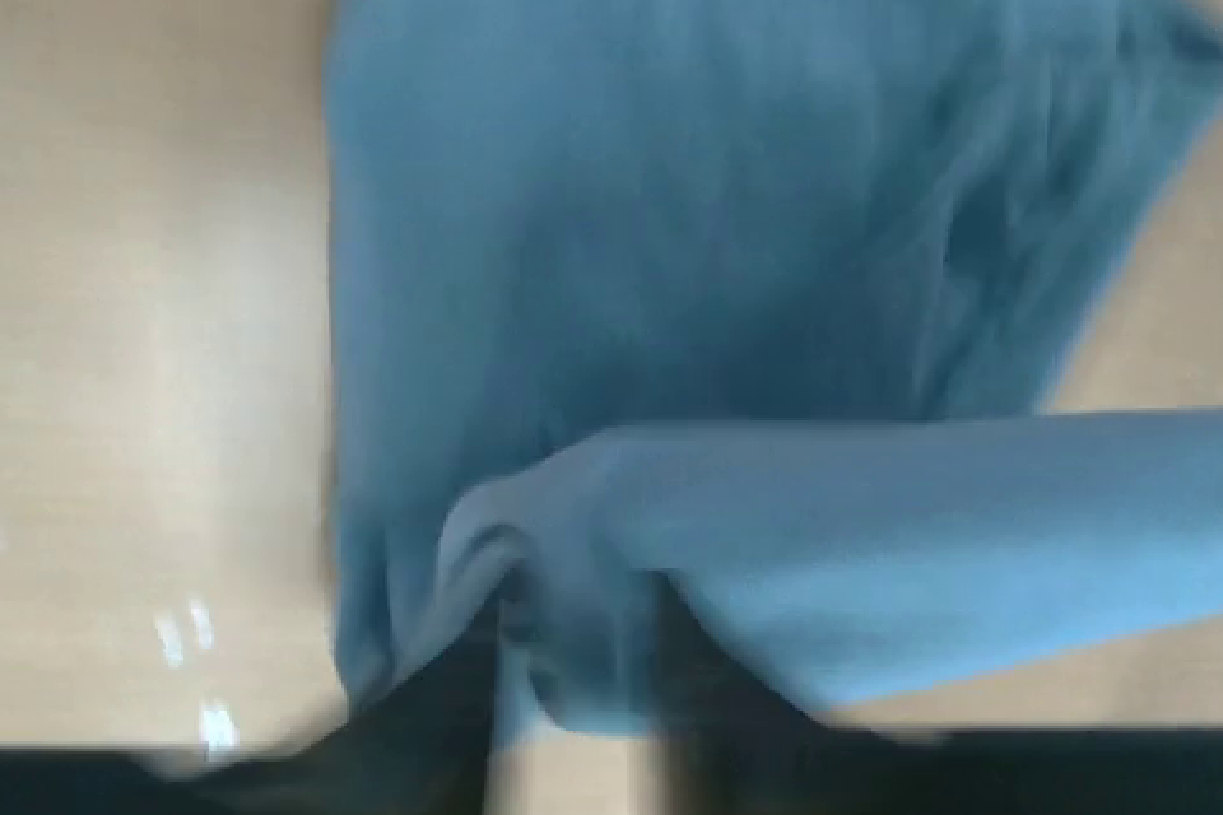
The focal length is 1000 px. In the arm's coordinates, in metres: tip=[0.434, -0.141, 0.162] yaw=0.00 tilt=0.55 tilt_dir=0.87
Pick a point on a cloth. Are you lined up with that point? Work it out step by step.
Cloth: pixel (745, 177)
Going straight down, the gripper lands at: (586, 573)
Error right in the image ≈ 0.104 m
Error up in the image ≈ 0.024 m
Image right, in the arm's axes = (cos(yaw), sin(yaw)) = (cos(0.00), sin(0.00)) = (1.000, 0.000)
Image up, in the arm's axes = (-sin(yaw), cos(yaw)) = (0.000, 1.000)
Move = error right × image right + error up × image up = 0.104 × (1.000, 0.000) + 0.024 × (0.000, 1.000) = (0.104, 0.024) m
Target = tip + move = (0.434, -0.141) + (0.104, 0.024) = (0.538, -0.117) m
Length of the move = √(0.104² + 0.024²) = 0.107 m
Lined up (within 0.02 m)? 0.107 ≥ 0.02, so no
